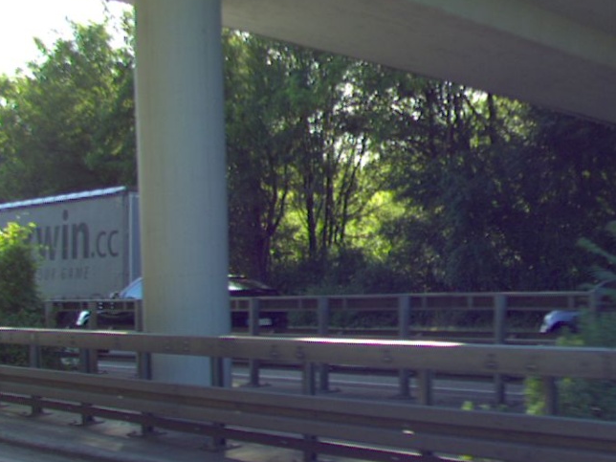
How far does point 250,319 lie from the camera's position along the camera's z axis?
499 inches

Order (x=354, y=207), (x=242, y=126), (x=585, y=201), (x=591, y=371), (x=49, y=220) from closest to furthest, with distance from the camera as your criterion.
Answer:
(x=591, y=371) < (x=585, y=201) < (x=49, y=220) < (x=242, y=126) < (x=354, y=207)

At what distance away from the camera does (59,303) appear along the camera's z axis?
16.4m

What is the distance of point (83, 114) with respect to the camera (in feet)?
147

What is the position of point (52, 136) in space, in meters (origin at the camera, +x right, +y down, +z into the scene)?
(-11.23, -4.00, 44.28)

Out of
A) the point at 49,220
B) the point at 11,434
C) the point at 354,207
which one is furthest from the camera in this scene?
the point at 354,207

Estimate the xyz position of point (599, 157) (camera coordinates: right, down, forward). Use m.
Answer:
(7.80, -1.92, 24.94)

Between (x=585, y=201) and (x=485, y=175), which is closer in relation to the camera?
(x=585, y=201)

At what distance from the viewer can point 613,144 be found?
83.2 ft

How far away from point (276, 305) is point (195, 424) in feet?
11.8

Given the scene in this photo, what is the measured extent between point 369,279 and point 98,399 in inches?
869

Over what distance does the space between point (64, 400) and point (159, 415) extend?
1.87 metres

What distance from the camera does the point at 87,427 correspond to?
1086 cm

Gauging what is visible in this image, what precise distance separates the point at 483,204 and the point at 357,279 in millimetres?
6088

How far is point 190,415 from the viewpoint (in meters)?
8.62

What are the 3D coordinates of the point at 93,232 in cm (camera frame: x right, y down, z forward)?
(-563, 8, 2628)

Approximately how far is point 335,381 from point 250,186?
22631 millimetres

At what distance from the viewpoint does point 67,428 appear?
1091 cm

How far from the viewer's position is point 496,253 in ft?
91.0

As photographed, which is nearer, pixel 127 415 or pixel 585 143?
pixel 127 415

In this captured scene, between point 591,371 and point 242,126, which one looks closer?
point 591,371

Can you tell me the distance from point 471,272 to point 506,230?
1883mm

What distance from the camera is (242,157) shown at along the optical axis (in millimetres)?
38053
